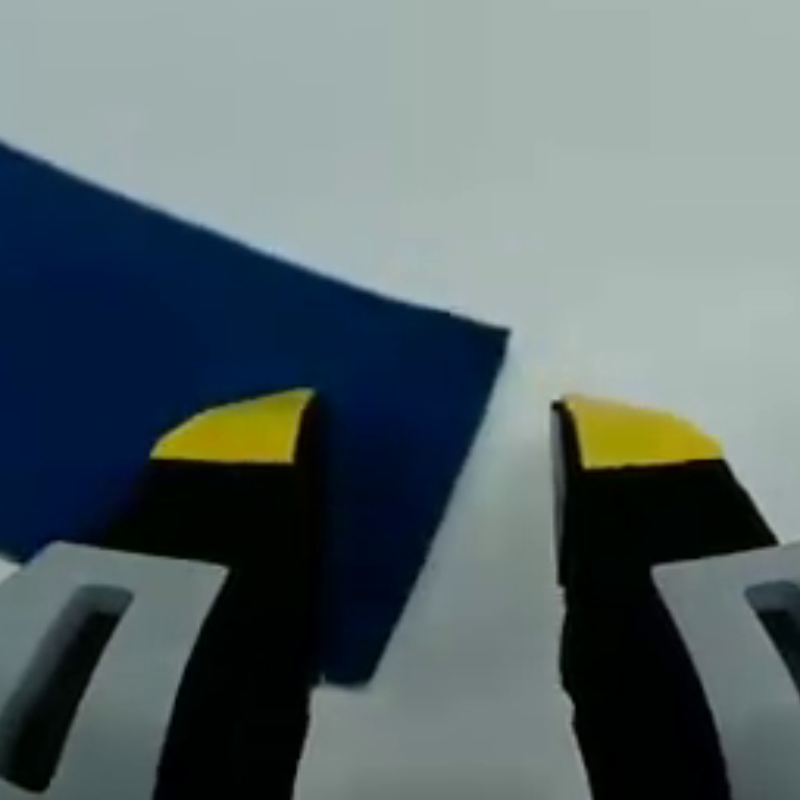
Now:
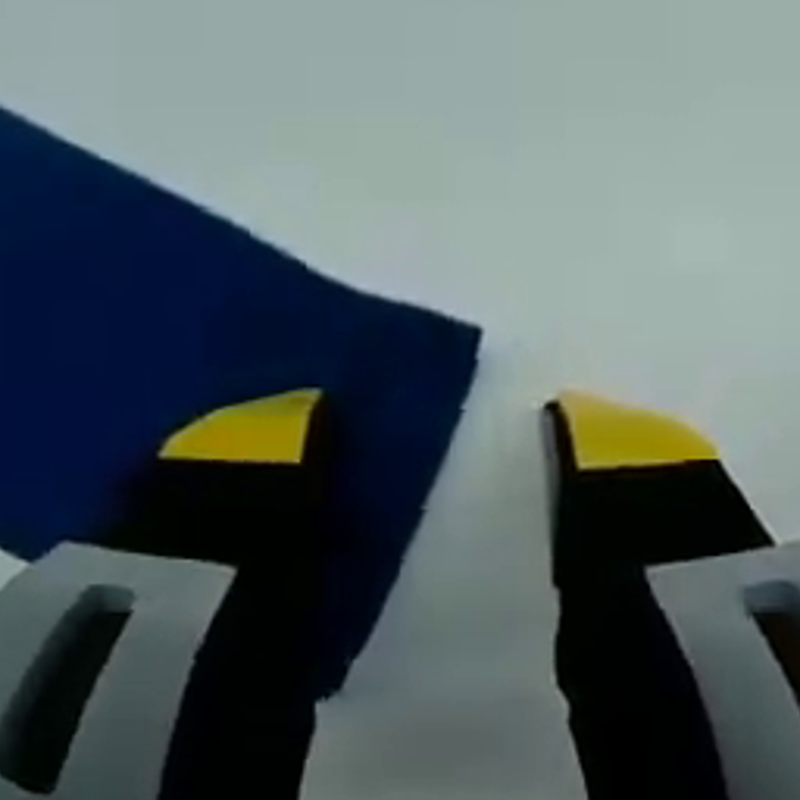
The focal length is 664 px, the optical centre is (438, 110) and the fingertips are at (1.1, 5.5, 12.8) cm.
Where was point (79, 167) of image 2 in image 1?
[84, 197]
